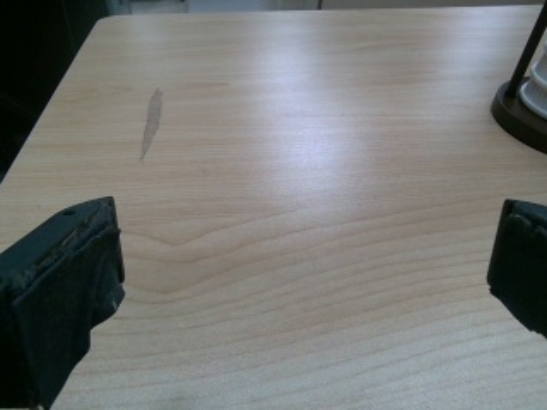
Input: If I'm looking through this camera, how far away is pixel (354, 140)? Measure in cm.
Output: Maybe 23.1 cm.
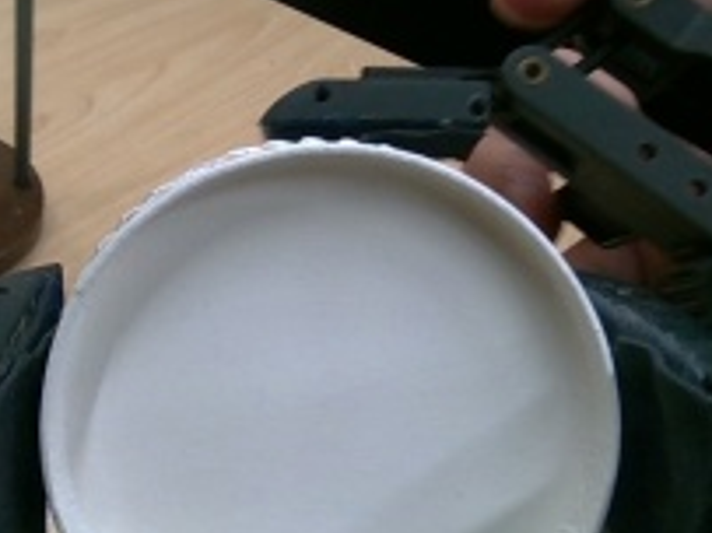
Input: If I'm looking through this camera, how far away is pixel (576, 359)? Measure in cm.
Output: Maybe 8.7 cm.
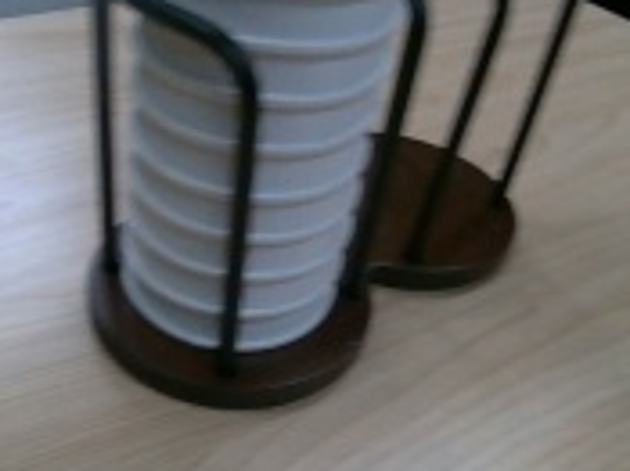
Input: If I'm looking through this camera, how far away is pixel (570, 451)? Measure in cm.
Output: Maybe 27.2 cm.
